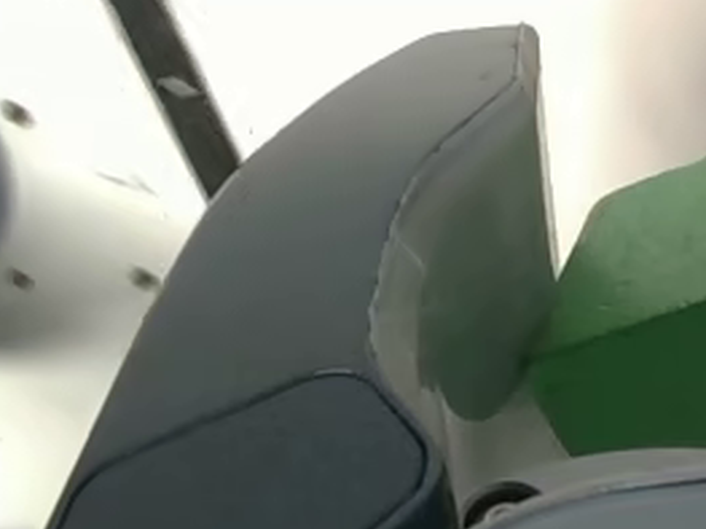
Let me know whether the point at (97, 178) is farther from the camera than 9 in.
yes

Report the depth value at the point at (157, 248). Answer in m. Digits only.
0.380

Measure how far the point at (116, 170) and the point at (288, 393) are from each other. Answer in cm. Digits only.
30.1

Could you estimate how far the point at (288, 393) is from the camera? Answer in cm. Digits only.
7.7

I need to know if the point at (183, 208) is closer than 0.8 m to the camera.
yes

